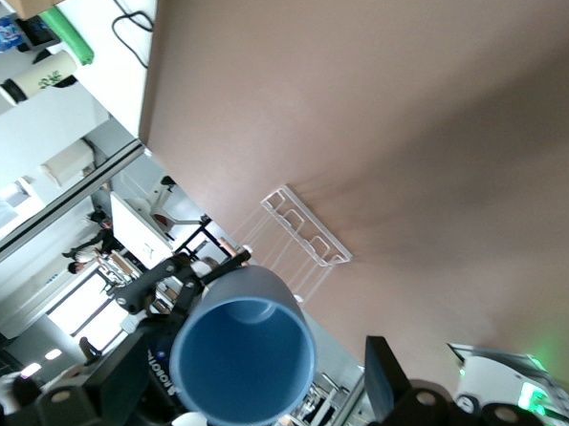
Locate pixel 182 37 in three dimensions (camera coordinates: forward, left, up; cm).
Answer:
(68.2, 19.1, 32.7)

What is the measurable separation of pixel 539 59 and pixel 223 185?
817mm

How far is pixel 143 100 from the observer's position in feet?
3.24

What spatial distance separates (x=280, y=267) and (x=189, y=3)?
0.78 meters

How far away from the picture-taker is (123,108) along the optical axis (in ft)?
3.67

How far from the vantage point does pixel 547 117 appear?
38.2 cm

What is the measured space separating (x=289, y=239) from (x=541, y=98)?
0.70 m

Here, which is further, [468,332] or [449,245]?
[468,332]

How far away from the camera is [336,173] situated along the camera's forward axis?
678 mm

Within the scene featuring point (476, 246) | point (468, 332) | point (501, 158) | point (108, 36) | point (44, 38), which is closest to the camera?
point (501, 158)

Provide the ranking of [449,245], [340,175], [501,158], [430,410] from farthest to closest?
[340,175]
[449,245]
[501,158]
[430,410]

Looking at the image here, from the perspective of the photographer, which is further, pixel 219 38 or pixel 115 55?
pixel 115 55

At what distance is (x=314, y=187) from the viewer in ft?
2.49

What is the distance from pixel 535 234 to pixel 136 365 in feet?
1.74

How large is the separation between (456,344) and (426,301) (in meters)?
0.15

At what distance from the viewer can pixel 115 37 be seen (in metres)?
0.84

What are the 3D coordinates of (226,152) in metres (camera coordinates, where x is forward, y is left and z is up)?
(0.894, 0.141, 0.147)

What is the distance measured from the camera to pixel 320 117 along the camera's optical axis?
59.9cm

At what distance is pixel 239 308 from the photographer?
0.32 m

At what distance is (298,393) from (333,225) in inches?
23.19

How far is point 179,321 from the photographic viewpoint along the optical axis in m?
0.34

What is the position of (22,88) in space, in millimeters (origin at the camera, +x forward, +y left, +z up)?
(1045, 751, 358)

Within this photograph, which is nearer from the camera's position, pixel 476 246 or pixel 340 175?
pixel 476 246
